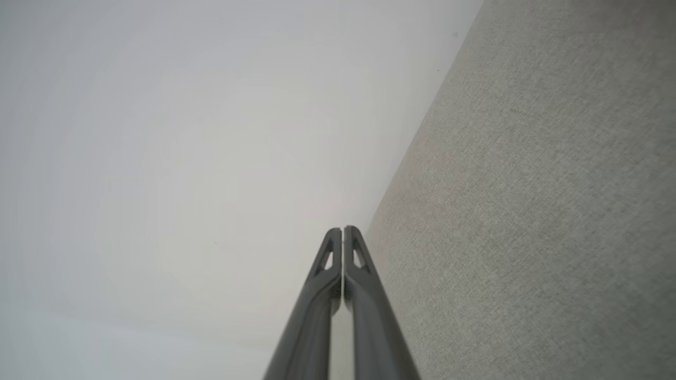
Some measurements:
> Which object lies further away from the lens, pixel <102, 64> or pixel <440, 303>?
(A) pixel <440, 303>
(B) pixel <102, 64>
B
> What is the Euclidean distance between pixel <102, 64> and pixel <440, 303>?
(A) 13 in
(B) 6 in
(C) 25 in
C
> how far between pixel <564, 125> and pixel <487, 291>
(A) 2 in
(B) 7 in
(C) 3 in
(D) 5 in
D
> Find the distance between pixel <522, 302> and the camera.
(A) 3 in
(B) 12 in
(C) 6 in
C
